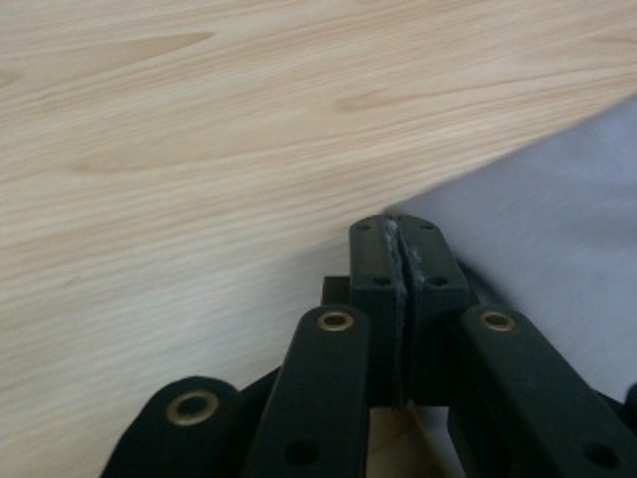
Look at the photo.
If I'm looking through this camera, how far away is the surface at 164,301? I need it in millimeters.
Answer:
125
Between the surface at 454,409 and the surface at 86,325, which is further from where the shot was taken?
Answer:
surface at 86,325
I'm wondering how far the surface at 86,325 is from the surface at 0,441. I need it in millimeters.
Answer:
31
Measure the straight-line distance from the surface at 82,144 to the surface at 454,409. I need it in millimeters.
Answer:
142
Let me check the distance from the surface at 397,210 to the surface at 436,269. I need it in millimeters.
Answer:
57
